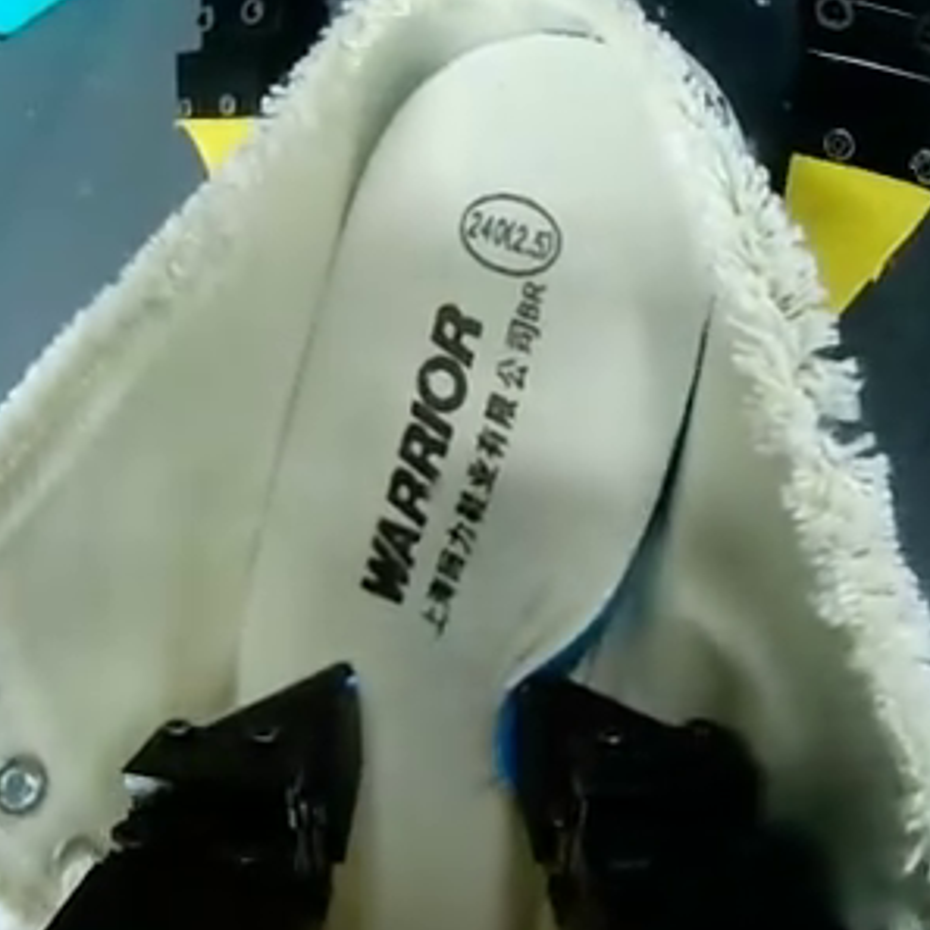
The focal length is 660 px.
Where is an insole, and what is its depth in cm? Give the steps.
Pixel: (502, 355)
Endpoints: (280, 463), (632, 566)
Size in the image = √((632 - 280)² + (566 - 463)²) = 367 px
Real size ≈ 5.6 cm
Distance from the camera = focal length × real size / size in the image = 660 × 5.6 / 367 = 10.1 cm
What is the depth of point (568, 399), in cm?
9.3
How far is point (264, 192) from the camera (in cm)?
8.5
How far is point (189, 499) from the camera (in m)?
0.09
